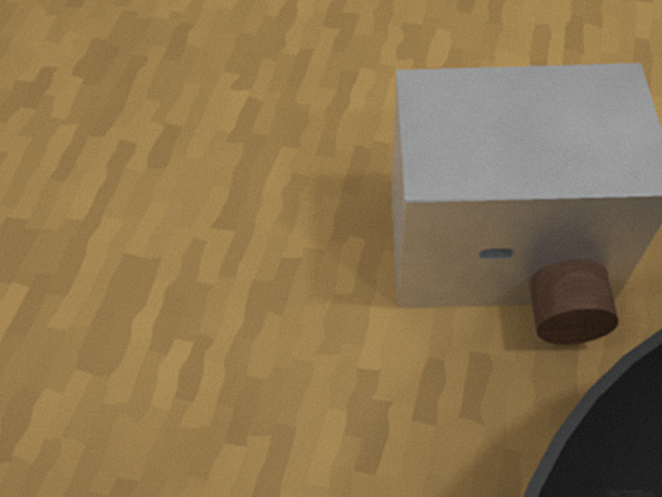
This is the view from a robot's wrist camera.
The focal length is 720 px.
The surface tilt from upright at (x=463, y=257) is 0°.
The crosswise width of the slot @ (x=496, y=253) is 0.7 cm.
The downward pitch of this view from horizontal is 57°.
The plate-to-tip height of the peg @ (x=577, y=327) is 2.0 cm.
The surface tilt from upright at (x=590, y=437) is 25°.
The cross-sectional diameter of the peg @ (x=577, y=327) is 2.9 cm.
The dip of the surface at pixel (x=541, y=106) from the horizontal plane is 0°.
